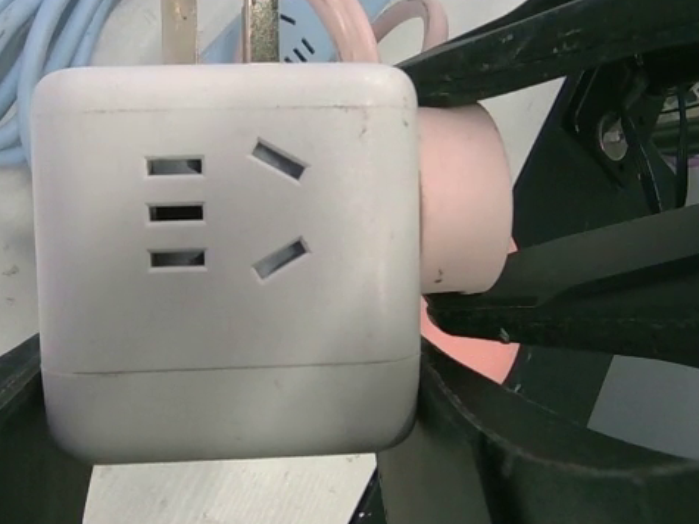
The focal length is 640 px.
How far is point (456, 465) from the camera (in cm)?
7.9
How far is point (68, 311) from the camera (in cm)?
9.0
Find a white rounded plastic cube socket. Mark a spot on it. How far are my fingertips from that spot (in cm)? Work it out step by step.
Where the fingertips would meet: pixel (236, 317), depth: about 14.9 cm
White rounded plastic cube socket: pixel (224, 174), depth: about 8.9 cm
Forward = object depth - fingertip depth = 8.9 - 14.9 = -6.0 cm
Right of the fingertips: about 0.0 cm
Down from the fingertips: about -2.7 cm
Straight-line distance = sqrt(forward^2 + right^2 + down^2) = sqrt((-6.0)^2 + 0.0^2 + (-2.7)^2) = 6.6 cm
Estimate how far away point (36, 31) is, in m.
0.211
